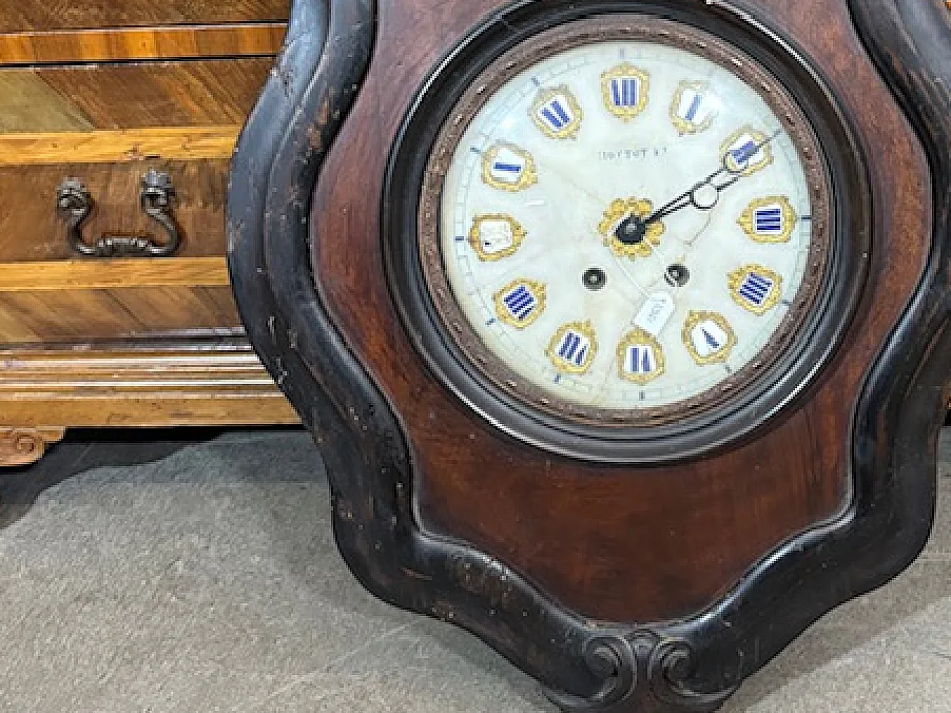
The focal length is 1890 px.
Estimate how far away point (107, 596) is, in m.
1.354
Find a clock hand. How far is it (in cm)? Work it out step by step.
Location: (690, 196)
Opposite edges: (618, 239), (776, 135)
Apparent size = sqrt((776 - 618)^2 + (239 - 135)^2) = 189 px
Physical size ≈ 11.5 cm
Distance from the camera = focal length * physical size / apparent size = 1890 * 11.5 / 189 = 115.0 cm
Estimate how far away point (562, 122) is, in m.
1.141
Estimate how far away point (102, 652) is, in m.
1.299
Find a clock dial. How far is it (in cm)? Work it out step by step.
Location: (625, 218)
Opposite edges: (434, 300), (815, 141)
Apparent size = sqrt((815 - 434)^2 + (300 - 141)^2) = 413 px
Physical size ≈ 25.1 cm
Distance from the camera = focal length * physical size / apparent size = 1890 * 25.1 / 413 = 114.9 cm
